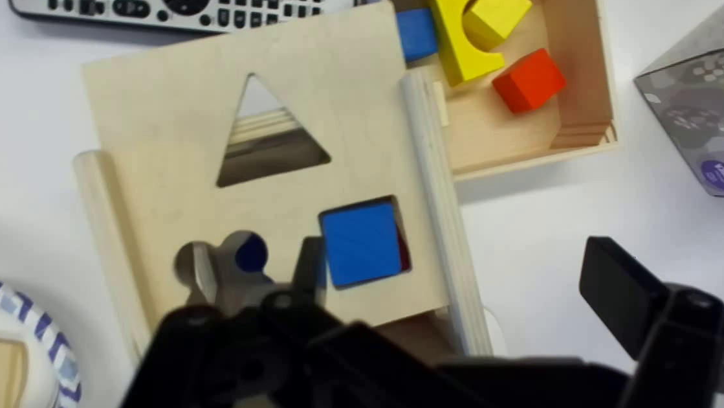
Input: Determine whether the blue block at <362, 243> is positioned at a distance of less than 12 centimetres from the camera. Answer yes or no.
Output: No.
Input: So how far away from us is the wooden box at <158, 104> in this picture? Measure in centimeters.
Output: Approx. 18.7 centimetres.
Input: Quick one: the spot at <322, 265> or the small wooden tray at <583, 43>, which is farther out from the camera?
Output: The small wooden tray at <583, 43>.
Input: Please give distance of the blue block at <362, 243> from the small wooden tray at <583, 43>. Measure in centimeters.
Output: Approx. 20.5 centimetres.
Input: Compare the spot at <21, 380> with the spot at <249, 165>: which one is closer to the camera?
Output: The spot at <249, 165>.
Input: For my depth test, please say which of the spot at <70, 72> and the spot at <456, 315> is the farther object.
Output: The spot at <70, 72>.
Input: How far is the spot at <21, 380> away from the wooden box at <158, 104>? Measure in centimeters.
Output: Approx. 24.0 centimetres.
